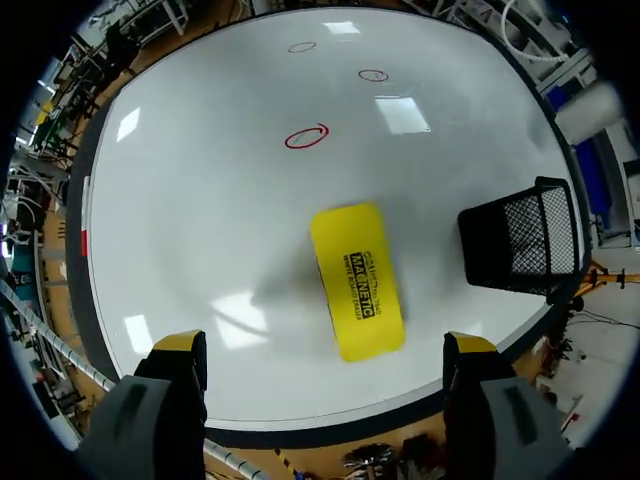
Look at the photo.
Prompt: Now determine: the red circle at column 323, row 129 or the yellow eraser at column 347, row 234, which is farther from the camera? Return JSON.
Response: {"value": "red circle"}

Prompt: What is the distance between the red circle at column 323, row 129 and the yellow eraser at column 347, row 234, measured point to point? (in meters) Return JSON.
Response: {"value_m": 0.105}

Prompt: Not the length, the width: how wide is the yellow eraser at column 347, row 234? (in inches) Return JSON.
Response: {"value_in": 1.8}

